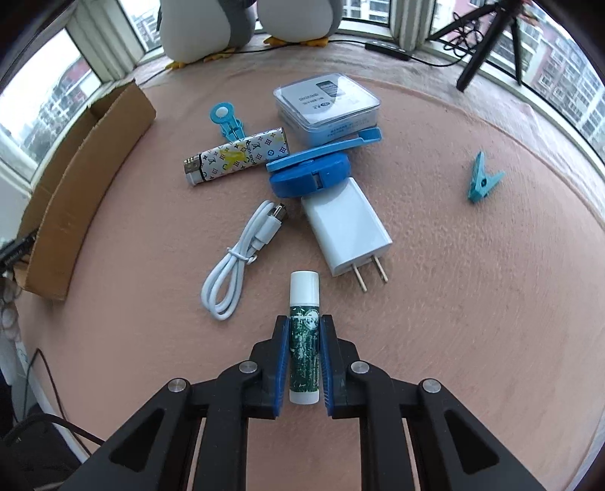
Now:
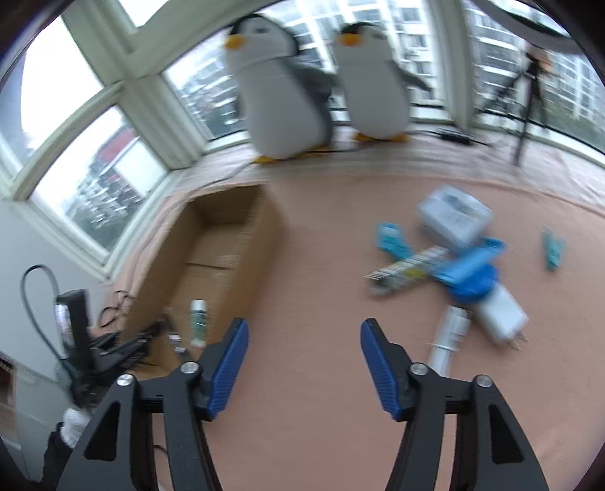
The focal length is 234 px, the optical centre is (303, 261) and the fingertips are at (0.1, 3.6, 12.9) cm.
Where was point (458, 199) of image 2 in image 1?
[332, 83]
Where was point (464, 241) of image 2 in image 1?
[315, 123]
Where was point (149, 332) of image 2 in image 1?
[32, 233]
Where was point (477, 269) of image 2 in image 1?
[315, 155]
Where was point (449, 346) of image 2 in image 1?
[241, 255]
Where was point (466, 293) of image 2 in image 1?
[278, 181]
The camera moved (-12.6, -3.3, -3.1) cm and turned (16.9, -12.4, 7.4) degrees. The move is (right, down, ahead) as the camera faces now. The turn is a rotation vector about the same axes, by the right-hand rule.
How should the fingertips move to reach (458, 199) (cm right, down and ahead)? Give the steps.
Match in image 1: (332, 83)
Lens distortion: too large to triangulate
Depth by eye ≈ 21.4 cm
Right of the camera ≈ 17.4 cm
Down from the camera ≈ -7.1 cm
From the fingertips = (right, down, depth) - fingertips = (17.4, -7.1, 21.4) - (0.1, 3.6, 12.9) = (17.3, -10.7, 8.5) cm
Between the fingers? no
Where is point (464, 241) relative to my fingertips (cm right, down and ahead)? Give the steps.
Match in image 1: (315, 123)
Lens distortion: too large to triangulate
Depth by eye ≈ 18.9 cm
Right of the camera ≈ 15.8 cm
Down from the camera ≈ -2.0 cm
From the fingertips = (right, down, depth) - fingertips = (15.8, -2.0, 18.9) - (0.1, 3.6, 12.9) = (15.7, -5.6, 6.0) cm
Between the fingers? no
